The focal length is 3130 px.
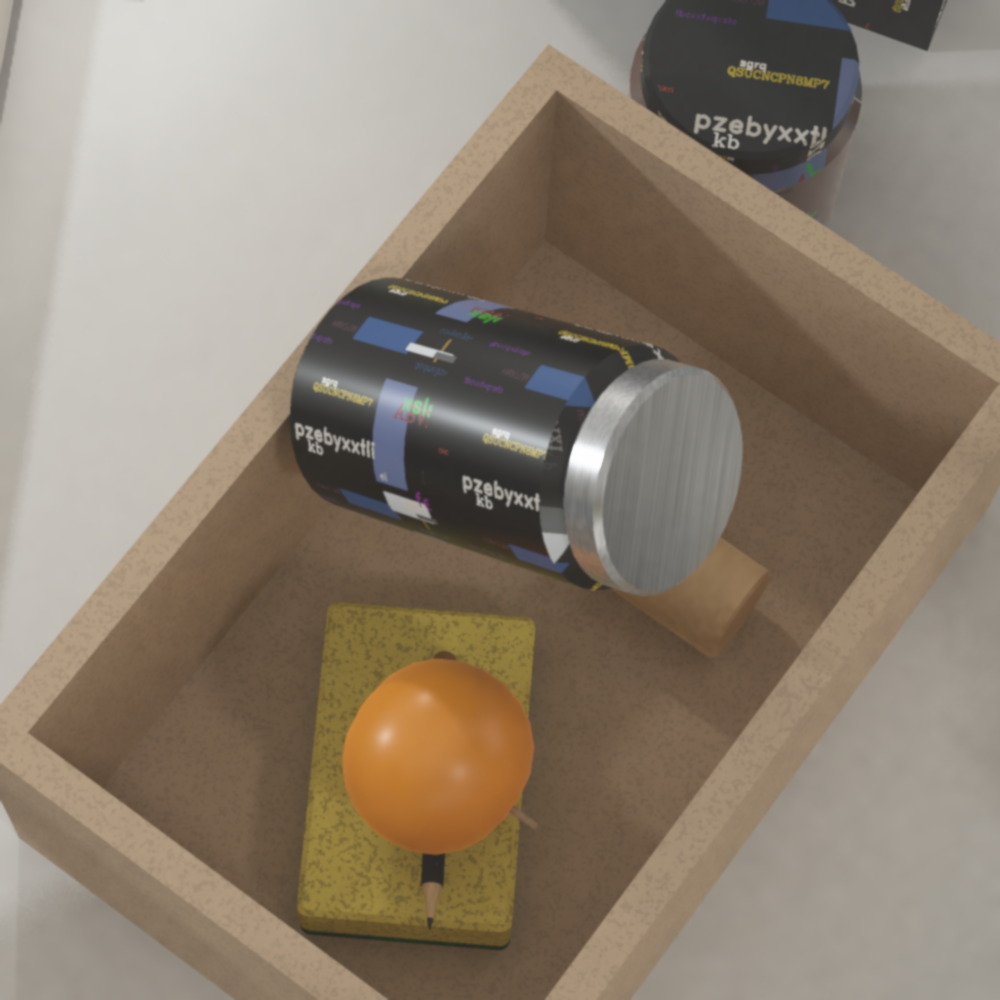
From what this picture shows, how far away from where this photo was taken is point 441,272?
3.448 feet

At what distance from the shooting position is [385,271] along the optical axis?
1.014 meters

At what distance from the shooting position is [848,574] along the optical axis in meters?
1.105

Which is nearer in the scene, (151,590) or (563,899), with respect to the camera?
(151,590)

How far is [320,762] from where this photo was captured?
1045 mm

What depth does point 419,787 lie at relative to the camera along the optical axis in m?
0.969

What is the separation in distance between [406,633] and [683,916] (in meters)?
0.133

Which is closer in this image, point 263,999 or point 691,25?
point 263,999

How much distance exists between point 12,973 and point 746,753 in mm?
269

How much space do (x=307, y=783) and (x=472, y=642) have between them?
7.6cm

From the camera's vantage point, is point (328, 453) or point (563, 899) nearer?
point (328, 453)

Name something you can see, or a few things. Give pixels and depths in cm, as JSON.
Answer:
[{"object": "jar", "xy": [516, 436], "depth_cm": 92.4}]

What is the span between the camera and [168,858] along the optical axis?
0.945 meters

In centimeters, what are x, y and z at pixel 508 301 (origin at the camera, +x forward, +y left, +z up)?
(113.9, -0.3, 7.2)

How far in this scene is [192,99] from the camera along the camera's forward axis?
1168 mm

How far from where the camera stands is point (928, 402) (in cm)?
105.0

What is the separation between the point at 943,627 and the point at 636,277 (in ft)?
0.542

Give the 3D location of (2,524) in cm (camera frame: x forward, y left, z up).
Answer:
(110.8, 17.6, -0.9)
